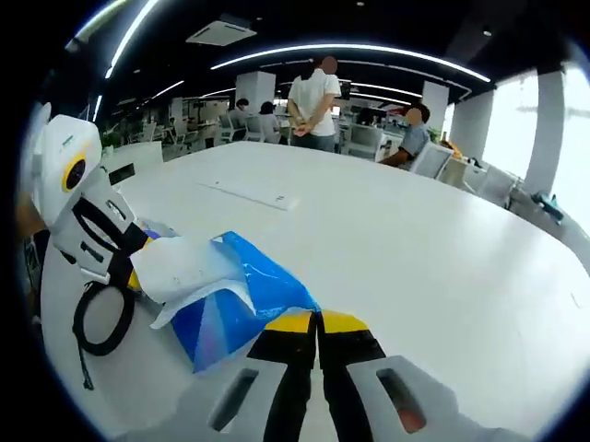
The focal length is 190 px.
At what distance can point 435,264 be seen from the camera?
263 millimetres

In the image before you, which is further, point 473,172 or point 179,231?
point 473,172

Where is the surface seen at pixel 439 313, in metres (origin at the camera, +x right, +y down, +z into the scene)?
(0.161, 0.112, 0.185)

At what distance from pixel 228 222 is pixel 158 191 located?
314 millimetres

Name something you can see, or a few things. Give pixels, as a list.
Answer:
- black cable (97, 318)

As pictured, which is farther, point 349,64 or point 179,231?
point 349,64

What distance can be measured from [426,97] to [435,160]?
3684mm

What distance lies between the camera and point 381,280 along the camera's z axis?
0.771 ft

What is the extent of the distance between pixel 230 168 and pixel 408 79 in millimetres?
5194

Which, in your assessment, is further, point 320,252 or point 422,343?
point 320,252

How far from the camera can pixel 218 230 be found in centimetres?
29.7

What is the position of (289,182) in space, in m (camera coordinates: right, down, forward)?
(-0.052, -0.107, 0.497)

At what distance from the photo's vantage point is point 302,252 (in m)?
0.271

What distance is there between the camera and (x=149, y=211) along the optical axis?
1.076 ft

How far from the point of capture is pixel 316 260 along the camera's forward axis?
26.1 cm

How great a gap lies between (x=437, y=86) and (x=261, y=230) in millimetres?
5315

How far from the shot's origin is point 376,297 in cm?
21.0

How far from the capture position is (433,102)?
3291mm
